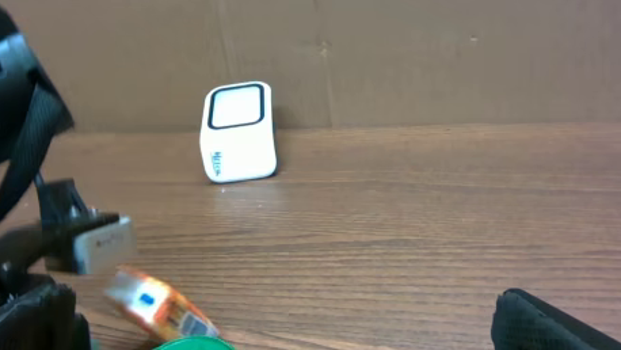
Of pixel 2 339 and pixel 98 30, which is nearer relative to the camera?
pixel 2 339

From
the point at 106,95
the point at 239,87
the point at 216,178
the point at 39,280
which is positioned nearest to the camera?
the point at 39,280

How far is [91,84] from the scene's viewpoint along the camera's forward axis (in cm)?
73.4

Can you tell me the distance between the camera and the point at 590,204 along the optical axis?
1.372 feet

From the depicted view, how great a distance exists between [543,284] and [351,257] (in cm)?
14.7

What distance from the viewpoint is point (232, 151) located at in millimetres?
519

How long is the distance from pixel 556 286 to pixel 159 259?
33.9 centimetres

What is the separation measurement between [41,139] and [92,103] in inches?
25.27

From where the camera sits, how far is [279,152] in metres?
0.600

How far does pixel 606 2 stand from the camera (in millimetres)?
489

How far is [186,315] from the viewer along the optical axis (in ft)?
0.858

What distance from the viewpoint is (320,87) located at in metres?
0.628

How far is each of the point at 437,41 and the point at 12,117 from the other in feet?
1.629

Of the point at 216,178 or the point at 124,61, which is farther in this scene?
the point at 124,61

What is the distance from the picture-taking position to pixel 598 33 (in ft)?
1.662

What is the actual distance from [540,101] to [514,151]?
92 millimetres

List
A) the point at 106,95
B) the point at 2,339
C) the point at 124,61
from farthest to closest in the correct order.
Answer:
the point at 106,95, the point at 124,61, the point at 2,339

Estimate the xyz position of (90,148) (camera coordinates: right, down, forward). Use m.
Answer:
(-0.369, -0.044, 0.712)

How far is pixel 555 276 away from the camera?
1.141 feet

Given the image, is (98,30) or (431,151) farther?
(98,30)

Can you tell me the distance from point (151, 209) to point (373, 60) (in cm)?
34.3

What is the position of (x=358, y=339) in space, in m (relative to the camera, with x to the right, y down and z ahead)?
(0.033, 0.115, 0.319)

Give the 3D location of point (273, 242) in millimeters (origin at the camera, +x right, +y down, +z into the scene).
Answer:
(-36, 64, 427)
